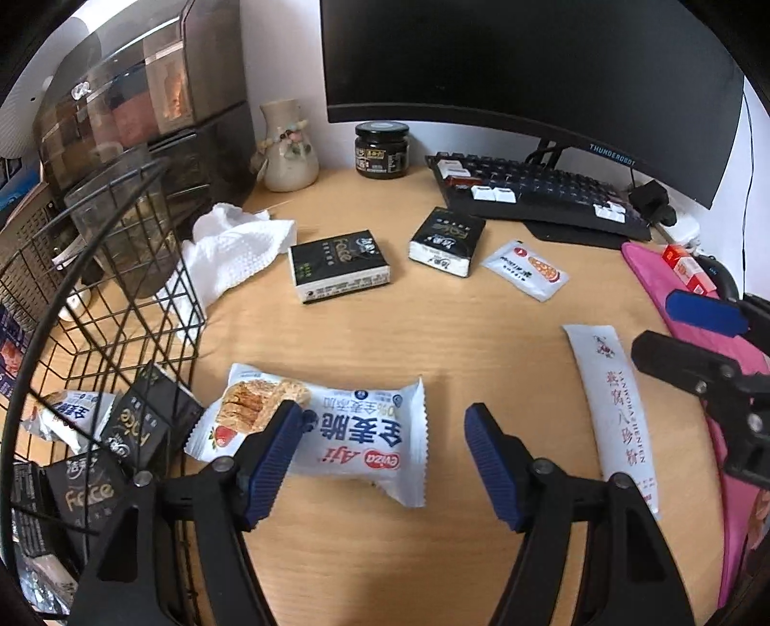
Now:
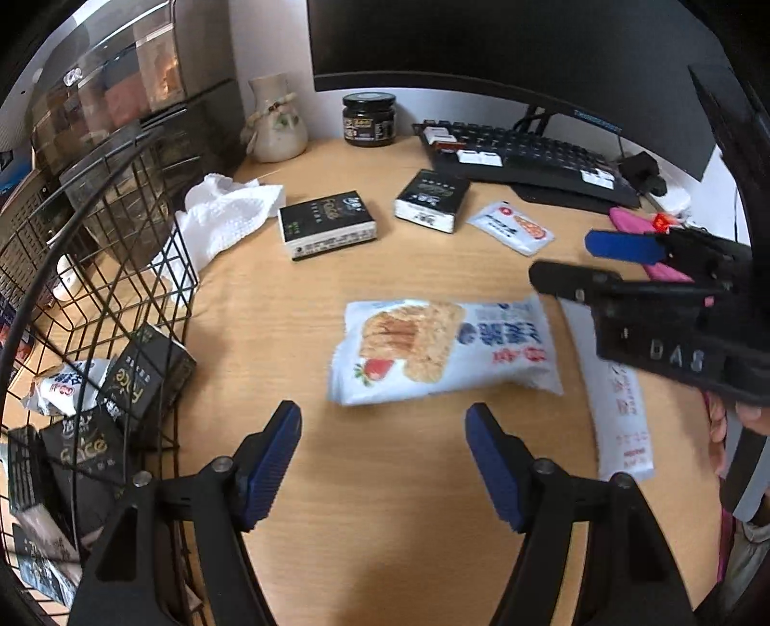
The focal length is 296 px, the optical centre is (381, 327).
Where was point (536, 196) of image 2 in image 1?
[549, 234]
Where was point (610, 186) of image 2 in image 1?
[622, 219]
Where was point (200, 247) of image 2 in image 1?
[208, 283]
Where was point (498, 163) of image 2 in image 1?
[513, 199]
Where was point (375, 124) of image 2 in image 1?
[388, 156]
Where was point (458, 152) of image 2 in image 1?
[473, 188]
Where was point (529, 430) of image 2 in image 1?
hidden
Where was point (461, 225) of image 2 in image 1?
[476, 268]
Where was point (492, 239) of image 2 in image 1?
[507, 283]
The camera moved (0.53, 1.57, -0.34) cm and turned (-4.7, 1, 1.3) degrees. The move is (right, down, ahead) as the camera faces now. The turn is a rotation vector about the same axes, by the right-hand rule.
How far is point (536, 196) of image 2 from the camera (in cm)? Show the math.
Match in image 1: (549, 234)
Lens distortion: too large to triangulate
Estimated depth ≈ 25.3 cm
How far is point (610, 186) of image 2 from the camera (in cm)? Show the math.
Match in image 1: (622, 219)
Lens distortion: too large to triangulate
Estimated depth ≈ 26.0 cm
